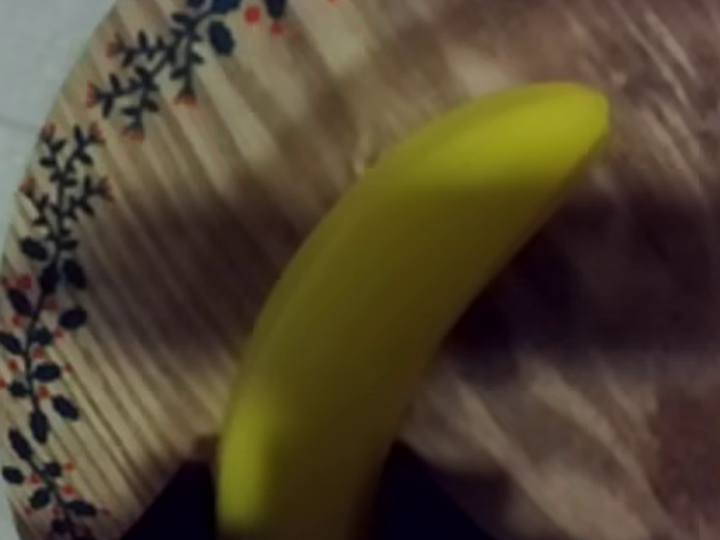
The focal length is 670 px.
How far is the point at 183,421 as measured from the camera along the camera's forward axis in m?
0.16

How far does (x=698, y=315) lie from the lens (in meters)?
0.14

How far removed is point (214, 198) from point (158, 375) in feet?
0.15

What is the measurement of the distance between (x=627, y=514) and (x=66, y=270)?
0.15 meters

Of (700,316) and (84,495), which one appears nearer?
(700,316)

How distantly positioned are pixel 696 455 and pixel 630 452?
0.02 meters

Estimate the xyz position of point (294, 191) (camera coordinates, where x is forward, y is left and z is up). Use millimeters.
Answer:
(147, 14, 17)

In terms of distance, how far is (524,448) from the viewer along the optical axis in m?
0.15

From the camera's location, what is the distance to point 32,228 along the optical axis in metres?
0.15

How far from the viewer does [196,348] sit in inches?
6.12

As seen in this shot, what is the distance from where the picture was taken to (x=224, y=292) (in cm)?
15.3

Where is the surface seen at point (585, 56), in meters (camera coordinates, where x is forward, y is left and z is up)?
(0.133, -0.049, 0.045)

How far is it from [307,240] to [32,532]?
11.8 centimetres

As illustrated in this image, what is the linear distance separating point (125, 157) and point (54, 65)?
37mm

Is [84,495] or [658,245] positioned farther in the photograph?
[84,495]

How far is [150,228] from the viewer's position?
5.99 inches

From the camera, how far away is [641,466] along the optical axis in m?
0.14

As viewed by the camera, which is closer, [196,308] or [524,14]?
[524,14]

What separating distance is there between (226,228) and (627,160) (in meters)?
0.09

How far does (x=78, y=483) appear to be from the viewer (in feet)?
0.54

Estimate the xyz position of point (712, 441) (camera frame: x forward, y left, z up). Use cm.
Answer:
(14.1, -8.5, -4.0)
